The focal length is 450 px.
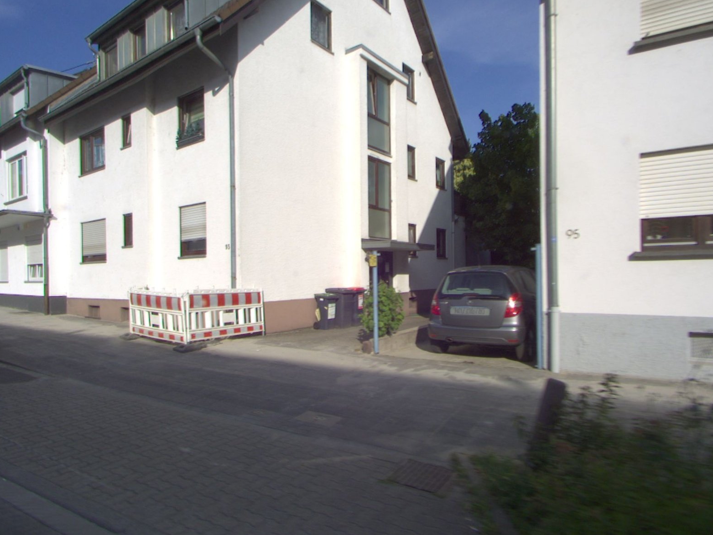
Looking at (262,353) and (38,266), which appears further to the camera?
(38,266)

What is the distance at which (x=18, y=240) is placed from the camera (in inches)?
658

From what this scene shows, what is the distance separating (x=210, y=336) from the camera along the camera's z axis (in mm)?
9061

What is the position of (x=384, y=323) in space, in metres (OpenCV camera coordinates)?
(0.53, 1.02, 8.40)

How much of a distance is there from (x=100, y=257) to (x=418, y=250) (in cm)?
1019

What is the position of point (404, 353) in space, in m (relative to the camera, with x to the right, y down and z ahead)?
(0.89, 1.55, 8.40)

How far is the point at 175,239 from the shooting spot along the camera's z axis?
11.7 meters

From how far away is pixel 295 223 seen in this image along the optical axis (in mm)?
11574

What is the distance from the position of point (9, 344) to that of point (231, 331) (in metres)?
4.61

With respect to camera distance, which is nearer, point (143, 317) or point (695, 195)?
point (695, 195)

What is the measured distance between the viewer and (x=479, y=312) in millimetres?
7625

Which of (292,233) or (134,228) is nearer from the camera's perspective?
(292,233)

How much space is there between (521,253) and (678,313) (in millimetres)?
11637

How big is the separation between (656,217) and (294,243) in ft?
25.5

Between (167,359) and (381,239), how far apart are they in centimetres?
773

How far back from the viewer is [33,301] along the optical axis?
51.6ft

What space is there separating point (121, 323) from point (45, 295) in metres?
4.58

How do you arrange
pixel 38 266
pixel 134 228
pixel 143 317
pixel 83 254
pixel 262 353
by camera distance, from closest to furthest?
pixel 262 353 → pixel 143 317 → pixel 134 228 → pixel 83 254 → pixel 38 266

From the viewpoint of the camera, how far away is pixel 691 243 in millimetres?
6085

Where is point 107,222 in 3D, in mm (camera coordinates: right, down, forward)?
(-7630, -1306, 13480)

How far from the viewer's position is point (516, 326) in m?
7.22

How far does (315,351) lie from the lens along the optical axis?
8.30 metres

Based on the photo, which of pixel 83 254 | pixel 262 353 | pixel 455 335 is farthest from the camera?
pixel 83 254
